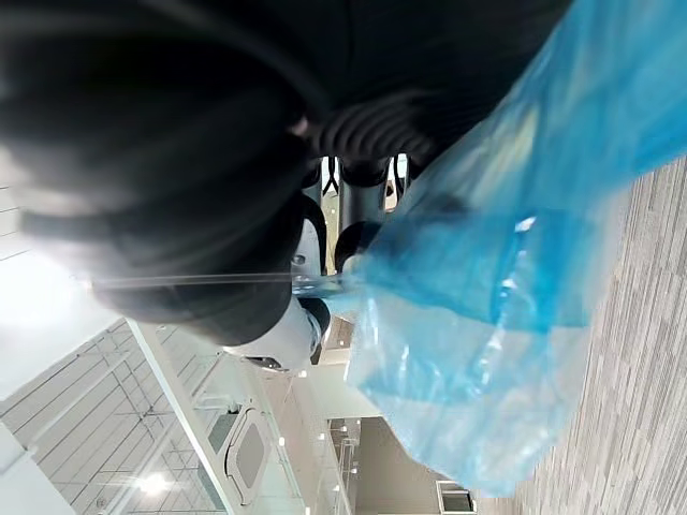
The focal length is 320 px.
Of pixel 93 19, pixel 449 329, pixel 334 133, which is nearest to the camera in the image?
pixel 93 19

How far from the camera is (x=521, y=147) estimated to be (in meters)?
0.064

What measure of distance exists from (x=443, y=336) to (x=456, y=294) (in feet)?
0.058

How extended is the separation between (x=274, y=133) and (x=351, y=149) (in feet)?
0.061

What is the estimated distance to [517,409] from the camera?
98mm

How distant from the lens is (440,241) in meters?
0.086

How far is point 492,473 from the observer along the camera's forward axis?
114mm

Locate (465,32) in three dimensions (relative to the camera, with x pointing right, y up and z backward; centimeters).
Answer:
(1.8, 3.2, -4.4)

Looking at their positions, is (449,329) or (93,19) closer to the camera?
(93,19)

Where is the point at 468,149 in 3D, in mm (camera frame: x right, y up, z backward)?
(31, 28, -76)

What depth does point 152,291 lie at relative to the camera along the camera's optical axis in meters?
0.063

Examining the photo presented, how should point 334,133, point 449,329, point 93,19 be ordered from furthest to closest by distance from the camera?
1. point 449,329
2. point 334,133
3. point 93,19

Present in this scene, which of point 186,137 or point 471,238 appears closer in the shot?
point 186,137

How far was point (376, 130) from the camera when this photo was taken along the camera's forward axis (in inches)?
2.28

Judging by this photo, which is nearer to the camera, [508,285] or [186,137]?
[186,137]

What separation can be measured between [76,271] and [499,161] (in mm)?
98

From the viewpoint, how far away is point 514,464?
0.093 meters

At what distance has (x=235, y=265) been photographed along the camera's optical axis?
0.206 feet

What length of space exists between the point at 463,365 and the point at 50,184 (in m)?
0.088

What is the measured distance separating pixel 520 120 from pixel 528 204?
0.022 metres

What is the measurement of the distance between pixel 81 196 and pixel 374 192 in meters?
0.111

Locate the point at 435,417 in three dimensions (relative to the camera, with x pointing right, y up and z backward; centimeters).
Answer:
(2.8, -4.0, -8.9)

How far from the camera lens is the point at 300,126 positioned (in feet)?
0.162
